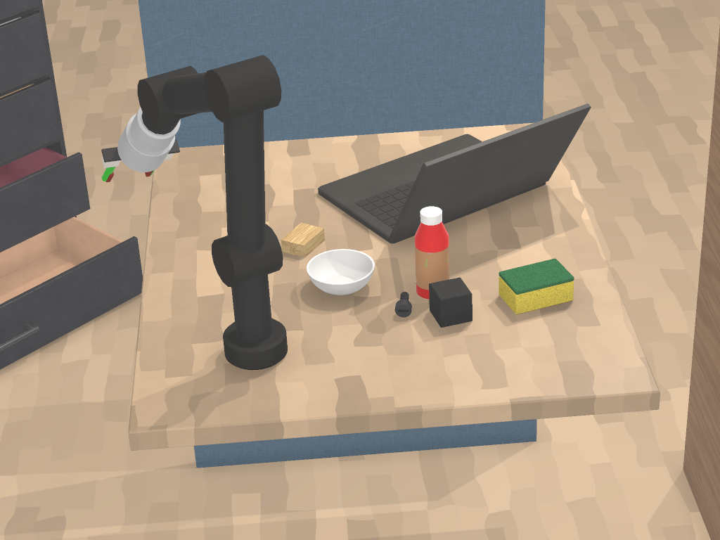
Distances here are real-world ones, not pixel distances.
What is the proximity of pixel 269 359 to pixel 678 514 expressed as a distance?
3.970 feet

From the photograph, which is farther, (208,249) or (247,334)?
(208,249)

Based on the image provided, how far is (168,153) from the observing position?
221.1 cm

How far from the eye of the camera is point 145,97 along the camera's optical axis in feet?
6.631

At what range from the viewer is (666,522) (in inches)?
114.69

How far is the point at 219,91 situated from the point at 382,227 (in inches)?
22.04

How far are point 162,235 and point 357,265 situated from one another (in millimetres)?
325

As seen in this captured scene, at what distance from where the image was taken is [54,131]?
3631 millimetres

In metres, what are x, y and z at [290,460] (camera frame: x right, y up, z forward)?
(-0.139, -0.383, 3.119)

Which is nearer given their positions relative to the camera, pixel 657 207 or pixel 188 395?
pixel 188 395

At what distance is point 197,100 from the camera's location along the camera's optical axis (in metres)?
1.903

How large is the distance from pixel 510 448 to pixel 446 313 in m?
1.098

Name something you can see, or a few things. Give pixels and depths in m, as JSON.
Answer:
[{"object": "bolt", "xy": [403, 306], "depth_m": 2.108}, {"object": "cube", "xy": [451, 302], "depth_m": 2.076}]

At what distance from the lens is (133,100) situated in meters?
4.621

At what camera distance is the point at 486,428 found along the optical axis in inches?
122.56

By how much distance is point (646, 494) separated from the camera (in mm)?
2983

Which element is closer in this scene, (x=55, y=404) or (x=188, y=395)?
(x=188, y=395)

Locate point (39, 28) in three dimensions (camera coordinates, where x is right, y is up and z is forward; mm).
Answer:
(-725, 545, 3498)
